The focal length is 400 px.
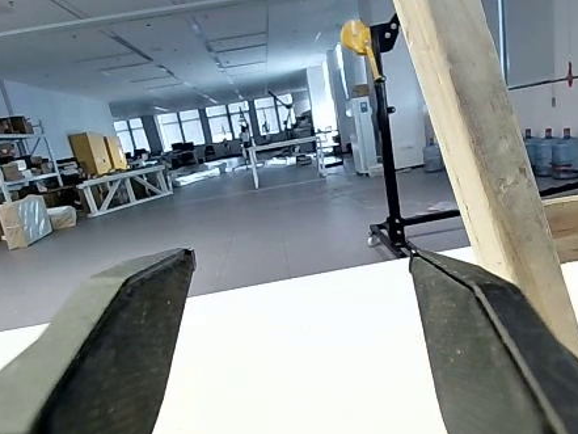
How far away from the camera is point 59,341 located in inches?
2.36

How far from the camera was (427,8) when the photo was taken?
0.433 feet

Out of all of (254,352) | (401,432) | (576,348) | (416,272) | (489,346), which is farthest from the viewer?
(254,352)

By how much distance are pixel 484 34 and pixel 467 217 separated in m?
0.07

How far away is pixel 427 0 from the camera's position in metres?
0.13

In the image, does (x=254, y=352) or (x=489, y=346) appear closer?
(x=489, y=346)

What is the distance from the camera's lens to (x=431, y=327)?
85 millimetres

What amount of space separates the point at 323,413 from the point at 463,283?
0.760 ft

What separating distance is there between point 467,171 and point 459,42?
1.73 inches

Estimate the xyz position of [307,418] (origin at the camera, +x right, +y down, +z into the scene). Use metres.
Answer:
(0.013, 0.136, 0.265)

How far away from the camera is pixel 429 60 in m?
0.14

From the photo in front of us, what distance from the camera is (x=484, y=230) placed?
14.6cm

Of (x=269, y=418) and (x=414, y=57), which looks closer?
(x=414, y=57)

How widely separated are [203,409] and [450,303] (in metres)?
0.27

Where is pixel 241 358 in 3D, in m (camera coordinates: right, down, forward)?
(-0.041, 0.125, 0.351)

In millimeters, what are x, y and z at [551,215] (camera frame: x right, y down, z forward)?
(99, 0, 145)

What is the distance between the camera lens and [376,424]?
0.815 ft

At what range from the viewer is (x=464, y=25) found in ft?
0.43

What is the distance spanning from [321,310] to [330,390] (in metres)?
0.12

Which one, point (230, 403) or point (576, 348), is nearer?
point (576, 348)

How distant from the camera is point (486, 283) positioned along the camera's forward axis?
68mm

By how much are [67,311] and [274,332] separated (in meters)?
0.33

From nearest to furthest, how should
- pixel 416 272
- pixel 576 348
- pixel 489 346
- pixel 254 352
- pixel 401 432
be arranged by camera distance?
pixel 489 346 < pixel 416 272 < pixel 576 348 < pixel 401 432 < pixel 254 352
